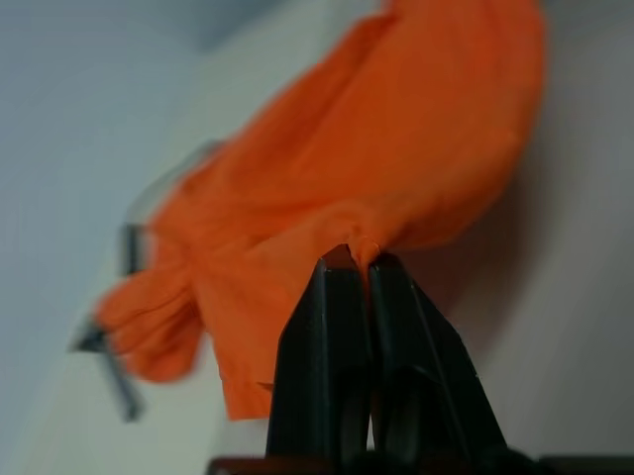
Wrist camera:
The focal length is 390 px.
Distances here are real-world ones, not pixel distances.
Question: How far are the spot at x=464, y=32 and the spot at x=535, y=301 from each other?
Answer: Approximately 130 millimetres

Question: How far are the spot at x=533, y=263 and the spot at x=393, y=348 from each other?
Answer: Approximately 160 millimetres

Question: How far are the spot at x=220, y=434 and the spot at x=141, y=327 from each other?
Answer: Approximately 111 millimetres

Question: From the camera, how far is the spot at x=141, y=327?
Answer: Approximately 319 millimetres

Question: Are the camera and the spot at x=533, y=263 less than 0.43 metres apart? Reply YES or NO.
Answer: YES

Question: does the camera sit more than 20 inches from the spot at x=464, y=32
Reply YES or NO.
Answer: NO

